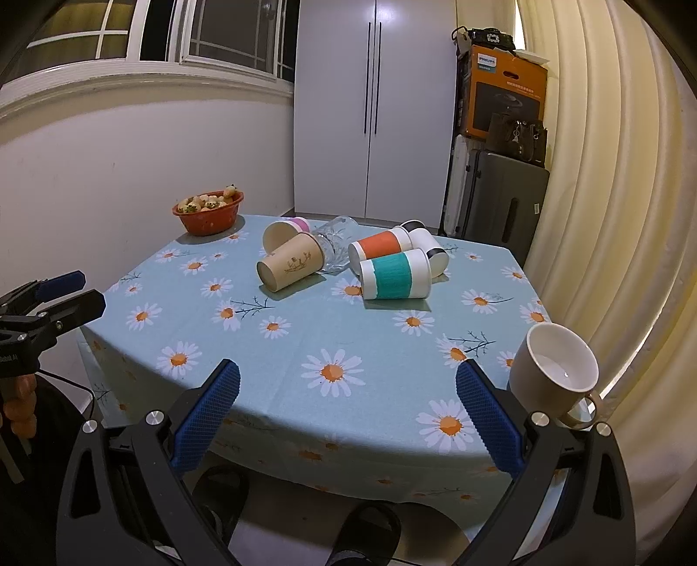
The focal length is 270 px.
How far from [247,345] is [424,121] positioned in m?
1.59

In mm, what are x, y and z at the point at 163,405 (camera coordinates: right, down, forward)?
(-271, 173, 302)

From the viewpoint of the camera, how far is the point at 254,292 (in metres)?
0.39

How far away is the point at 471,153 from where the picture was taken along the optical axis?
1.13 meters

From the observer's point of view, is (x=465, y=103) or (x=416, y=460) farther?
(x=465, y=103)

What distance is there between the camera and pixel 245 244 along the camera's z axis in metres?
0.53

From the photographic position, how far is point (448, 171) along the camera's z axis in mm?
1450

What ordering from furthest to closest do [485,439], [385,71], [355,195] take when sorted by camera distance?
[355,195] → [385,71] → [485,439]

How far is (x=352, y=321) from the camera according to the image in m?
0.34

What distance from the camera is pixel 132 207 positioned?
1.983ft

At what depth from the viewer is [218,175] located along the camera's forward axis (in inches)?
39.45

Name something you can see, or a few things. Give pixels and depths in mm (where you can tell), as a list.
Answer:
- blue daisy tablecloth [305,340]: 312 mm
- black-banded cup [429,248]
- suitcase [501,205]: 1029 mm
- clear glass [333,244]
- orange-banded cup [380,245]: 411 mm
- pink-banded cup [284,231]: 442 mm

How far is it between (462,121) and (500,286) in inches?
48.33

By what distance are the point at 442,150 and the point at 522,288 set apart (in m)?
1.31

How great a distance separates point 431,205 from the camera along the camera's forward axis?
159.8cm

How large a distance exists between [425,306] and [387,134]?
1.43m

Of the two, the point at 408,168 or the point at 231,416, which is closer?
the point at 231,416

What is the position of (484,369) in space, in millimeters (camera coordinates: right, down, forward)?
(163, 94, 274)
